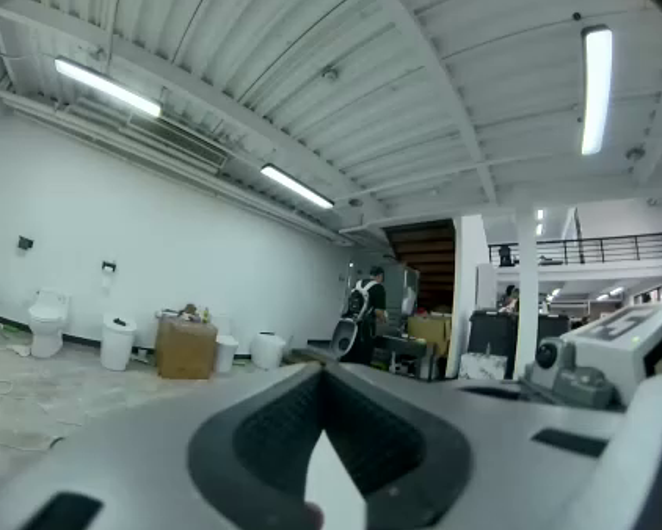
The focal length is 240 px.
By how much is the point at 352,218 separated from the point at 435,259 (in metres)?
1.718

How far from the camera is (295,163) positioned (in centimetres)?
290.3

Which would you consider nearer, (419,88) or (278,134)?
(419,88)

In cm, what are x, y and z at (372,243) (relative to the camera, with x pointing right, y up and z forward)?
(89.9, 45.3, 503.7)

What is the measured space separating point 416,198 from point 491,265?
6.402 feet

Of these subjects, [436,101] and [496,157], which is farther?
[496,157]

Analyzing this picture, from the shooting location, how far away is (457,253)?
314.5cm

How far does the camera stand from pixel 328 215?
437.4cm

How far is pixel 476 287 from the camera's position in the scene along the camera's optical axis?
3.735m

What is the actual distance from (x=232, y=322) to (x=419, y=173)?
11.248ft

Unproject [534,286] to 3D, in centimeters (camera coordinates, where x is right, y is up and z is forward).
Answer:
(228.2, -27.5, 221.1)

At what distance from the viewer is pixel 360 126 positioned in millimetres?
2093

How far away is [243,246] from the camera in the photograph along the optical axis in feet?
12.052

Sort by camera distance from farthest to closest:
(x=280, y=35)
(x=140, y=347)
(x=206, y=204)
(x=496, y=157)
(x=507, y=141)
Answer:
(x=206, y=204), (x=140, y=347), (x=496, y=157), (x=507, y=141), (x=280, y=35)

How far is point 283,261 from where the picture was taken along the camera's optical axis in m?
4.220

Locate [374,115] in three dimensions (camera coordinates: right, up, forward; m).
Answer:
(0.412, 1.383, 1.925)

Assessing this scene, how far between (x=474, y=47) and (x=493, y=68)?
0.759ft

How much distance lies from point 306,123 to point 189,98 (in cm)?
115.6

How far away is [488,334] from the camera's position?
2632 millimetres

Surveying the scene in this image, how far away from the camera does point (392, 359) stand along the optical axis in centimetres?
299.9

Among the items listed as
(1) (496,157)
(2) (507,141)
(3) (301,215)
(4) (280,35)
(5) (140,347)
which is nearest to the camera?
(4) (280,35)

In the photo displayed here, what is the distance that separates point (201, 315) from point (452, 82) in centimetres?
369.6

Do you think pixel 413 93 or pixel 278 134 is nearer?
pixel 413 93
